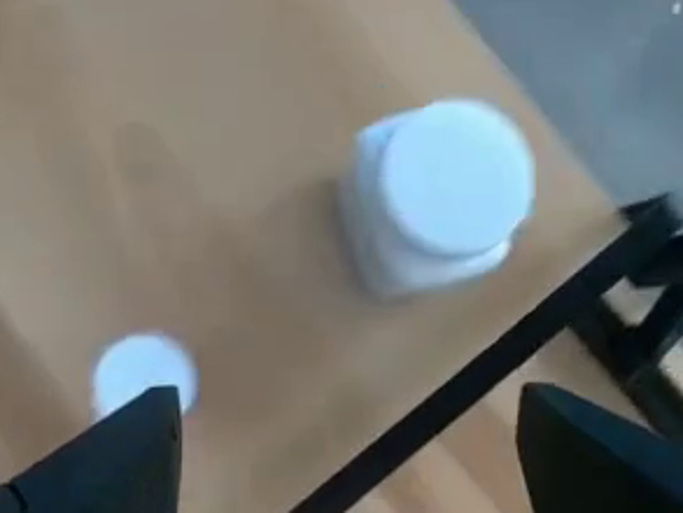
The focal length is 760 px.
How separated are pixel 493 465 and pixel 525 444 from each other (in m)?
0.334

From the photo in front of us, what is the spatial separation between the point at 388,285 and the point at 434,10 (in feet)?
0.370

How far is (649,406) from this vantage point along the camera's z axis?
0.422m

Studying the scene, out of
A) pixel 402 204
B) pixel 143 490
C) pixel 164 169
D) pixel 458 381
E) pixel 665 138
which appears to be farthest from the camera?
pixel 665 138

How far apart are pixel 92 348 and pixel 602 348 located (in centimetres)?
28.5

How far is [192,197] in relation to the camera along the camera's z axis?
0.866 ft

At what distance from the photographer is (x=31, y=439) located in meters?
0.389

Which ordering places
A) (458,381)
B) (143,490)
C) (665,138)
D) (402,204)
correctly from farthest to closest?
1. (665,138)
2. (458,381)
3. (402,204)
4. (143,490)

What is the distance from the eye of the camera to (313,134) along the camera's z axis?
27.2cm

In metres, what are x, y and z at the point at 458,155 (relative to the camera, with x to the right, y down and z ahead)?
(0.029, -0.025, 0.192)

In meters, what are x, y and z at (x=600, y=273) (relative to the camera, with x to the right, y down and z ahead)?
(0.082, 0.006, 0.247)

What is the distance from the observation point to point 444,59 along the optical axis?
0.928 ft

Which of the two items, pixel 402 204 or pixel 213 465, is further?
pixel 213 465

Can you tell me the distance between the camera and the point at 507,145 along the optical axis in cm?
19.4

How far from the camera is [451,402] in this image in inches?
9.34

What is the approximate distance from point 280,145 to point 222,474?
0.383 ft

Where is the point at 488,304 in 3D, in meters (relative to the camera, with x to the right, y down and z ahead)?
(0.052, 0.017, 0.274)

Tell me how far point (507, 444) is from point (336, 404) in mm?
192

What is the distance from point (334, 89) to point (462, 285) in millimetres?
84

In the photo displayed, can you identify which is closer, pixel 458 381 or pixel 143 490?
pixel 143 490

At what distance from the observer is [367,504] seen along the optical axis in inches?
16.25

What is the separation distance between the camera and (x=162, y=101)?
26.6 cm

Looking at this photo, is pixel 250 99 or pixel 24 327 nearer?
pixel 24 327
